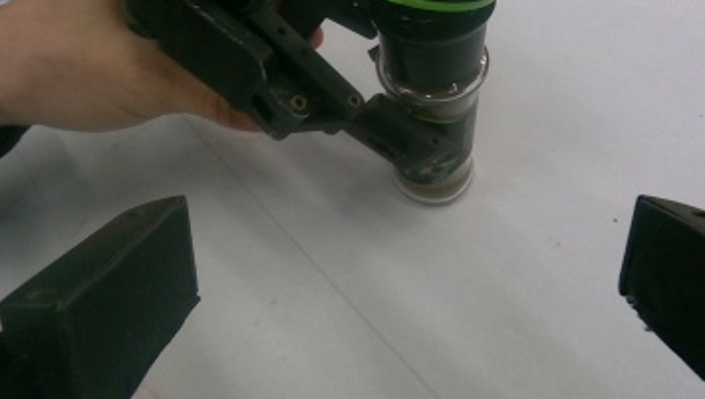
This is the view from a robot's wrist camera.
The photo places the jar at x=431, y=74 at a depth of 14.1 centimetres.
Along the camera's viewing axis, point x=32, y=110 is 16.5 centimetres out.
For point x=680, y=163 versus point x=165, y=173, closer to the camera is point x=680, y=163.
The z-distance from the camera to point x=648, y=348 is 16.8 centimetres.
